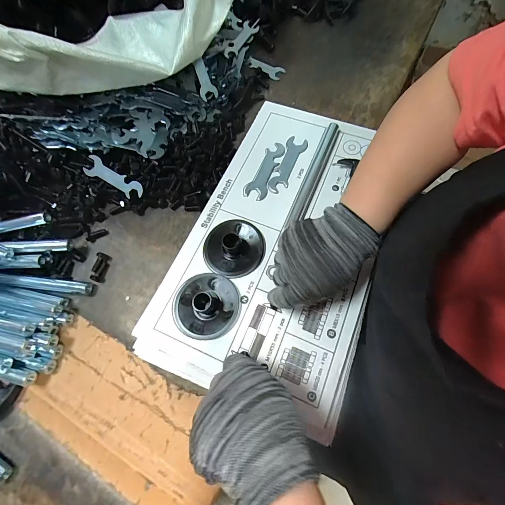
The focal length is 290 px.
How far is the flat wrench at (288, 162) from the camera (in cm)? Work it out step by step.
Opposite edges: (304, 140), (277, 193)
True span parallel to the image plane ≈ 8.2 cm
Apparent span = √((304 - 277)² + (193 - 140)²) = 59 px
Depth = focal length × true span / apparent span = 290 × 8.2 / 59 = 40.3 cm
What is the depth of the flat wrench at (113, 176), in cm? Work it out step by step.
Opposite edges: (89, 157), (142, 188)
True span parallel to the image plane ≈ 8.2 cm
Apparent span = √((142 - 89)² + (188 - 157)²) = 61 px
Depth = focal length × true span / apparent span = 290 × 8.2 / 61 = 39.0 cm
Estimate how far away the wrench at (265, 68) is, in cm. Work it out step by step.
Opposite edges: (248, 61), (285, 73)
True span parallel to the image plane ≈ 6.7 cm
Apparent span = √((285 - 248)² + (73 - 61)²) = 39 px
Depth = focal length × true span / apparent span = 290 × 6.7 / 39 = 49.8 cm
